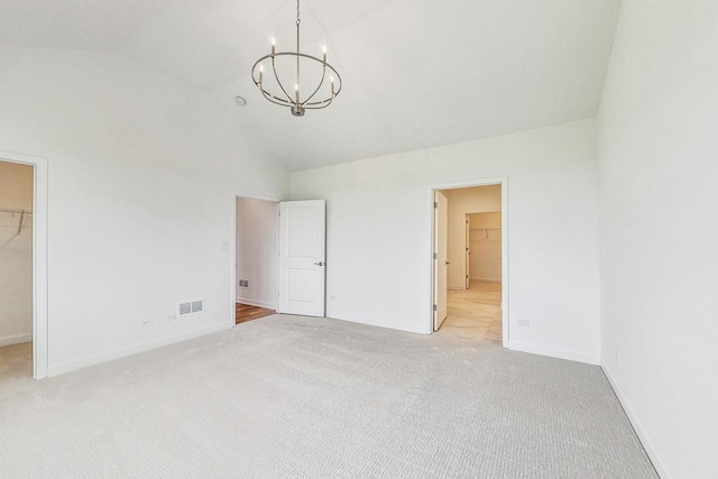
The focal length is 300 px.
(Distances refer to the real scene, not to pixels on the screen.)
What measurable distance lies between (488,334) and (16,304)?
6.35m

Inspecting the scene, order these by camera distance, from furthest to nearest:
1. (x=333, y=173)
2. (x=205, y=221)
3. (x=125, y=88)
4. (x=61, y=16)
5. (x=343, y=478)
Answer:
(x=333, y=173), (x=205, y=221), (x=125, y=88), (x=61, y=16), (x=343, y=478)

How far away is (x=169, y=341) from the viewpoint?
3.85 metres

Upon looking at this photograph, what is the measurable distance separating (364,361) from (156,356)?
2403 millimetres

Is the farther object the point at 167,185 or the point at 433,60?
the point at 167,185

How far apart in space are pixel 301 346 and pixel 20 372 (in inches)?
109

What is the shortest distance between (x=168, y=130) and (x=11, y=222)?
238cm

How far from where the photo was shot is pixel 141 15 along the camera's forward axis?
279cm

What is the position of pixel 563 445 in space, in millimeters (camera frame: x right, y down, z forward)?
(1322, 1333, 1915)

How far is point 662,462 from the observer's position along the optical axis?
5.41 feet

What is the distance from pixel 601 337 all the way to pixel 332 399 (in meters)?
2.89

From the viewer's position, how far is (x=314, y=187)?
545 centimetres

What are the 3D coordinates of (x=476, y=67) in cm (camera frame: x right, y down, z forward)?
(118, -173, 300)

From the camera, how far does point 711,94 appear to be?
47.5 inches

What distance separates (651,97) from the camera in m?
1.80

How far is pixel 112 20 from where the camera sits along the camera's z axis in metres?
2.79

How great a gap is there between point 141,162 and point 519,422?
4.68 metres

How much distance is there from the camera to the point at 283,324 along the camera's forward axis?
473 centimetres

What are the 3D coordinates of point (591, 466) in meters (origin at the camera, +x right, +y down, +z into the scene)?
(1.37, 1.33, 1.75)

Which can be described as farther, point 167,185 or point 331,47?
point 167,185

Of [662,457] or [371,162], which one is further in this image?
[371,162]

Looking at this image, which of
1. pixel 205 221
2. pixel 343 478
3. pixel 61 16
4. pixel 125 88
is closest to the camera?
pixel 343 478

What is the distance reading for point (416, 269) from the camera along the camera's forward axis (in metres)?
4.41
